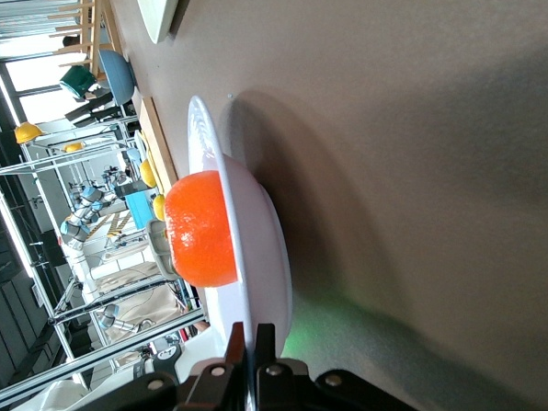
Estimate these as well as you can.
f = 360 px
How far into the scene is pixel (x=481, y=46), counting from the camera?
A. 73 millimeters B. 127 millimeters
A
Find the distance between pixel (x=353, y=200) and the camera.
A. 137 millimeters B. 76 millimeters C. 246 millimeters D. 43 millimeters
A
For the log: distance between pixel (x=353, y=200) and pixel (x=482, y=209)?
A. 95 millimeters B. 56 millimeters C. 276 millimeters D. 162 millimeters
B
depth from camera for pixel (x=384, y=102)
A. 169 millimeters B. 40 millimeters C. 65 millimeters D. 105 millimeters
D
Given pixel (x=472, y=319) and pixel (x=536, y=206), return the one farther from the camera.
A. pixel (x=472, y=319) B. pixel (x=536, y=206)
A
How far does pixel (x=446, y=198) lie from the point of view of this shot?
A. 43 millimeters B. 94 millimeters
B
